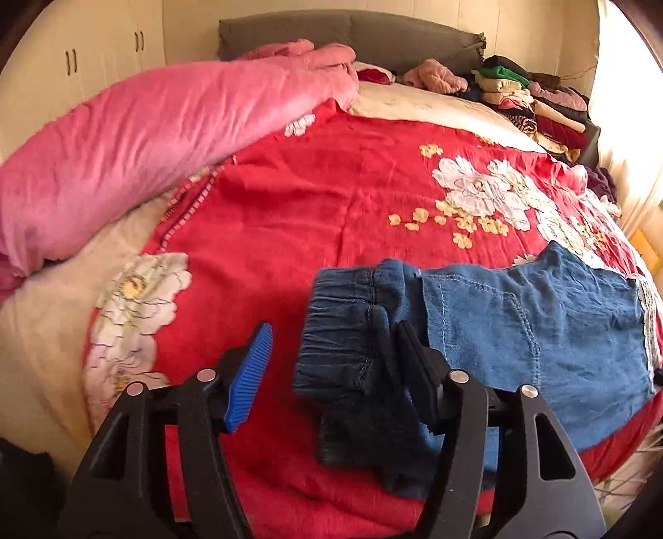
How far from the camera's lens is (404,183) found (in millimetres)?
302

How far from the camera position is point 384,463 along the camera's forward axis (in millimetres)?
98

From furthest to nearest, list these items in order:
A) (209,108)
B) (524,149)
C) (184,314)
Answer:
(524,149), (209,108), (184,314)

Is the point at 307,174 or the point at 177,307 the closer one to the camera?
the point at 177,307

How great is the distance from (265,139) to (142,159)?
0.755 feet

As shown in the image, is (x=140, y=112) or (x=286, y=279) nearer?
(x=286, y=279)

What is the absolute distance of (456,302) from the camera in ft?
0.487

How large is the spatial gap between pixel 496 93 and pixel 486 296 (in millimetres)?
1830

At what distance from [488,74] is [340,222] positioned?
1.977 meters

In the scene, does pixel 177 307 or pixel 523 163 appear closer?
pixel 177 307

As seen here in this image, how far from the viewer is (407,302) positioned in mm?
138

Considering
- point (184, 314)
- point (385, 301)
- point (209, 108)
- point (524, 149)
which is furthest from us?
point (524, 149)

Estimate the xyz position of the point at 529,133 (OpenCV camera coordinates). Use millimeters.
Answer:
(1278, -846, 1108)

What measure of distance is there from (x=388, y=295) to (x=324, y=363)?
5.1 centimetres

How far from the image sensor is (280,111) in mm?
413

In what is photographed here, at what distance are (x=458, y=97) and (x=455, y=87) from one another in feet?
0.239

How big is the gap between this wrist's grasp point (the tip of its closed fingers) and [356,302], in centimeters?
2.1

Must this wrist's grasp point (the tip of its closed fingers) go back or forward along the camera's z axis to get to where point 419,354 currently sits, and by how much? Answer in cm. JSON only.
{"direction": "back", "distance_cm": 4.3}

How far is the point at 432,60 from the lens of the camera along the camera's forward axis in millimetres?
1206

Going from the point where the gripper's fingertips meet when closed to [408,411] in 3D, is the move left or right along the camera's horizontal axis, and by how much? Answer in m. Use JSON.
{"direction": "right", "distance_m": 0.036}

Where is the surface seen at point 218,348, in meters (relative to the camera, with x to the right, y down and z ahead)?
(-0.078, 0.058, 0.158)

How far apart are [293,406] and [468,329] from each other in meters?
0.117

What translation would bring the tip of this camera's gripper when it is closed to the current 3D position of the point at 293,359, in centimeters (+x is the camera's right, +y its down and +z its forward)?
(-2.4, 2.6, 2.5)

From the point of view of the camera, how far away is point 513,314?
15.8 centimetres

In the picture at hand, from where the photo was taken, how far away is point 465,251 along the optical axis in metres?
0.234

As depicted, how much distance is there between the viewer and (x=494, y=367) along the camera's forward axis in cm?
12.8

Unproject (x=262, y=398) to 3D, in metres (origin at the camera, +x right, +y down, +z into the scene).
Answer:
(-0.042, 0.083, 0.139)
